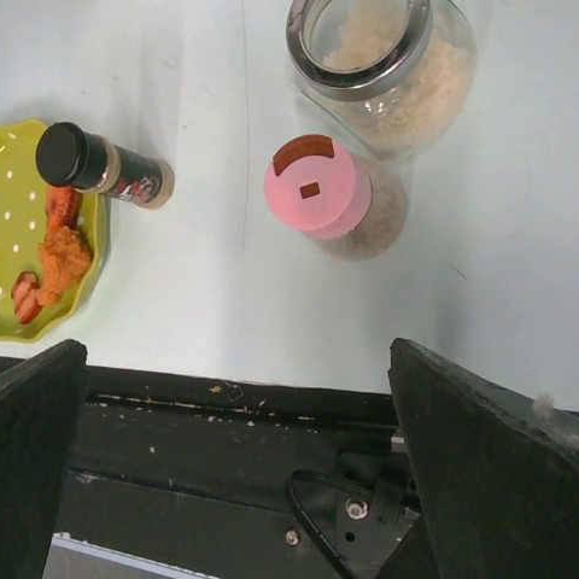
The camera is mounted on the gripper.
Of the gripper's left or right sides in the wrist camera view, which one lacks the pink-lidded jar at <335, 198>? left
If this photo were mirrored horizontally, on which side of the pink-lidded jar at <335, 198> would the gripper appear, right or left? right
